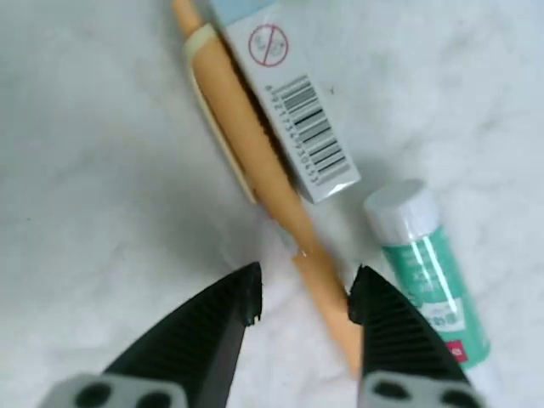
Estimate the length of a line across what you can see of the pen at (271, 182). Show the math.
Physical size ≈ 1.3 cm
Edges: (253, 192), (286, 176)
Size in the image = √((286 - 253)² + (192 - 176)²) = 37 px
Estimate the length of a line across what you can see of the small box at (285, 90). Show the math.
Physical size ≈ 1.8 cm
Edges: (260, 103), (311, 78)
Size in the image = √((311 - 260)² + (103 - 78)²) = 57 px
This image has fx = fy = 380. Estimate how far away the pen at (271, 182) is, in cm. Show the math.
Distance from the camera = focal length · physical size / size in the image = 380 · 1.3 / 37 = 13.4 cm
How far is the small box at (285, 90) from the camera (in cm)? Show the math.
Distance from the camera = focal length · physical size / size in the image = 380 · 1.8 / 57 = 12.0 cm
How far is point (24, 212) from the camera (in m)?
0.128
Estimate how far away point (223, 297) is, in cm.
11.0
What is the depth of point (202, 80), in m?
0.120
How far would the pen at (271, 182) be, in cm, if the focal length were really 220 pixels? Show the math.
Distance from the camera = focal length · physical size / size in the image = 220 · 1.3 / 37 = 7.7 cm
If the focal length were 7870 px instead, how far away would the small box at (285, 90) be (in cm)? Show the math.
Distance from the camera = focal length · physical size / size in the image = 7870 · 1.8 / 57 = 248.5 cm
